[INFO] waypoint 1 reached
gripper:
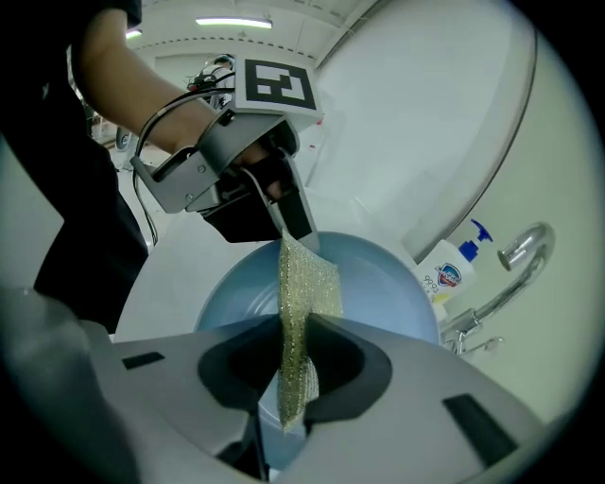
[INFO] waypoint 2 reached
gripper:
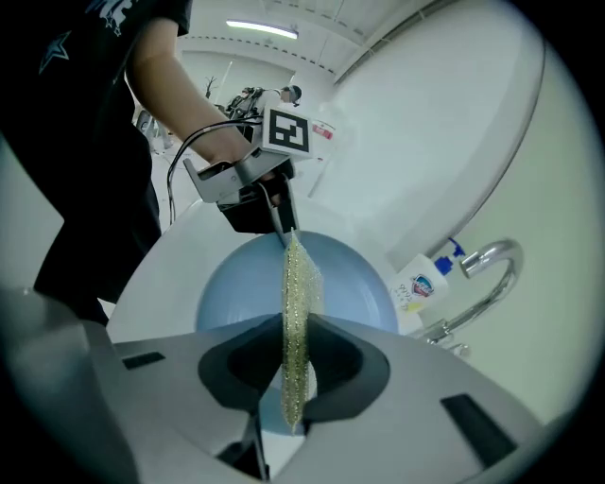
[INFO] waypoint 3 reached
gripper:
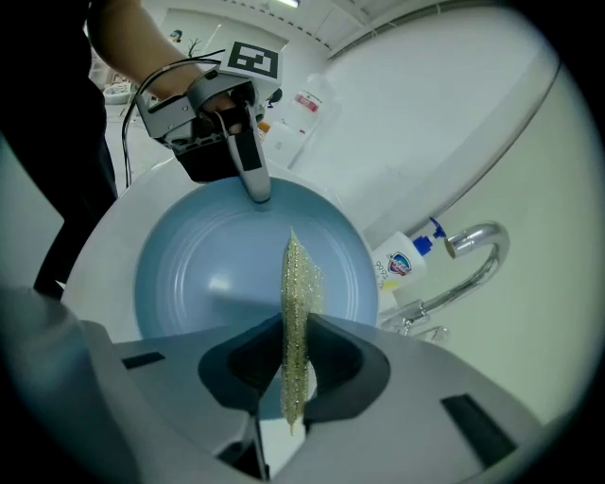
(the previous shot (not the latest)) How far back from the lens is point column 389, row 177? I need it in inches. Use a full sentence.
Relative to the camera, point column 389, row 177 sits at a depth of 17.9 inches.
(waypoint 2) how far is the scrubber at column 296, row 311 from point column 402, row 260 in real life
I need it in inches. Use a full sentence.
Going straight from point column 402, row 260 to the scrubber at column 296, row 311 covers 18.7 inches.
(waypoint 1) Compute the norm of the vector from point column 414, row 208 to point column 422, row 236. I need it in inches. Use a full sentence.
The distance of point column 414, row 208 from point column 422, row 236 is about 4.0 inches.
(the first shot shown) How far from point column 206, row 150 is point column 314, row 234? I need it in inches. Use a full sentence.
The segment joining point column 314, row 234 and point column 206, row 150 has a length of 4.1 inches.
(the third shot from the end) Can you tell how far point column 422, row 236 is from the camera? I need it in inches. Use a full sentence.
Point column 422, row 236 sits 13.9 inches from the camera.
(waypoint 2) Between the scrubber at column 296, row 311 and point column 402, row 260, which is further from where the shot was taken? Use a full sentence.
Depth comparison of point column 402, row 260 and the scrubber at column 296, row 311: the farther is point column 402, row 260.
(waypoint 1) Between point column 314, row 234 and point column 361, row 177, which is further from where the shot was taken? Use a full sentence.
Of the two, point column 361, row 177 and point column 314, row 234, the farther is point column 361, row 177.
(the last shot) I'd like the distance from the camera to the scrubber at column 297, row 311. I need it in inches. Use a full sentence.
The camera sees the scrubber at column 297, row 311 at a depth of 3.6 inches.
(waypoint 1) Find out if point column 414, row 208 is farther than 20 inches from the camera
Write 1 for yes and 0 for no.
0
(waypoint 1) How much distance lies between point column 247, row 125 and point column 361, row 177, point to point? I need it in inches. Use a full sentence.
A string stretched from point column 247, row 125 to point column 361, row 177 would measure 23.8 inches.
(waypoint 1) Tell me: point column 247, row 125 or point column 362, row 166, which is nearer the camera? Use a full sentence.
Looking at point column 247, row 125 and point column 362, row 166, what sits nearer the lens is point column 247, row 125.
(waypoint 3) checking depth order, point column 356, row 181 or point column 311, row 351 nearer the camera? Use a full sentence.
Of point column 311, row 351 and point column 356, row 181, the one nearer the lens is point column 311, row 351.
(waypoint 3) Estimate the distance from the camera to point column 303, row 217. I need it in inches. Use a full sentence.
The range from the camera to point column 303, row 217 is 6.7 inches.
